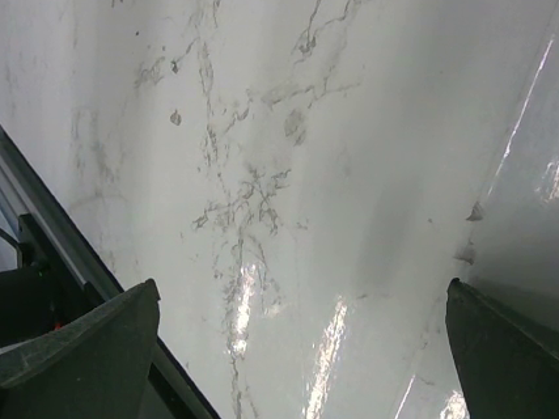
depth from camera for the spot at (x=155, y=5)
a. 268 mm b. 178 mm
a. 268 mm
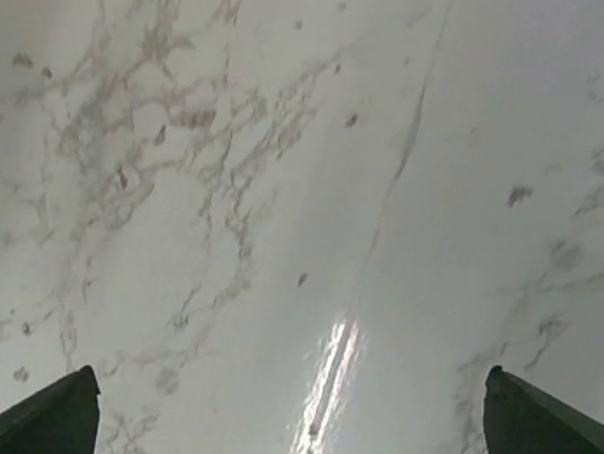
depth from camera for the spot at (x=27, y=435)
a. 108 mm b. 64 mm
a. 108 mm
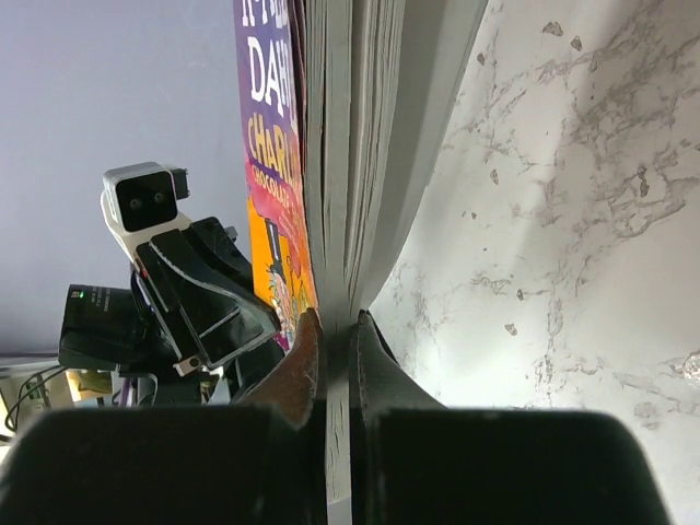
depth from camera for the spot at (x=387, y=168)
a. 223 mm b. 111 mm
b. 111 mm
